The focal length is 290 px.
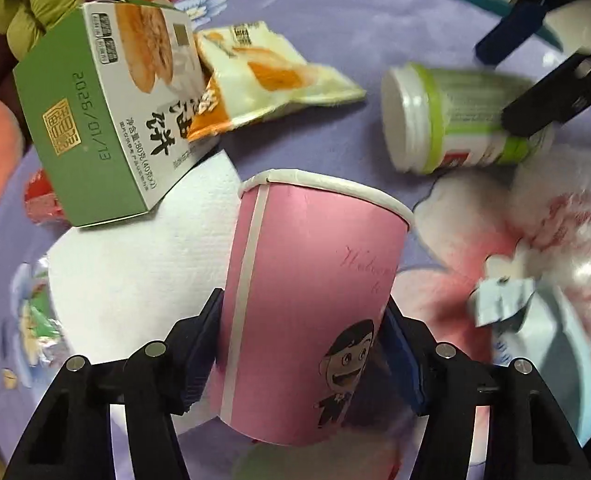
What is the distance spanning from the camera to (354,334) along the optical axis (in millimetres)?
80

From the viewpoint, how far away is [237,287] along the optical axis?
8.5cm

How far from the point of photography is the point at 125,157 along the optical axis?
98mm

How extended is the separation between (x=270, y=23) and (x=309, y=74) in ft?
0.41

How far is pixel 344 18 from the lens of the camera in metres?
0.19

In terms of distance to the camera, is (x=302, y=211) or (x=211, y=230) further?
(x=211, y=230)

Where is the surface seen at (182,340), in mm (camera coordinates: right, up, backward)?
(-35, -32, -80)

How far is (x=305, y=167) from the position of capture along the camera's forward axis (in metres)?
0.16

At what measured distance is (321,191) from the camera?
0.07 m

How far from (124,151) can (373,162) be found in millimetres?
123

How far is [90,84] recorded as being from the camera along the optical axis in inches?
2.96

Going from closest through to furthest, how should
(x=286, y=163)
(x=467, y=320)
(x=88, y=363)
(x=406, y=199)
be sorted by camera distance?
(x=88, y=363) < (x=467, y=320) < (x=406, y=199) < (x=286, y=163)

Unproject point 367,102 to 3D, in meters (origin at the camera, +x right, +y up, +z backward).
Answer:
(0.045, 0.086, -0.161)

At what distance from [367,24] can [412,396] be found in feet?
0.84

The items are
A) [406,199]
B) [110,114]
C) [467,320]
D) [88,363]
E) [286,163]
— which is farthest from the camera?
[286,163]

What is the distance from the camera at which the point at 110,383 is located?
6.2 centimetres

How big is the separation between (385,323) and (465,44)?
223 mm

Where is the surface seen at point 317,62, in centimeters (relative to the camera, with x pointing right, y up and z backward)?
(1.6, 13.0, -18.1)

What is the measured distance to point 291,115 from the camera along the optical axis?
0.560 ft

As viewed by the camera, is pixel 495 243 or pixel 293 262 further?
pixel 495 243

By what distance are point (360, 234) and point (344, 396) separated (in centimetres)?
5.4

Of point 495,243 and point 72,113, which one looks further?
point 495,243

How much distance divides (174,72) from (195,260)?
0.315ft
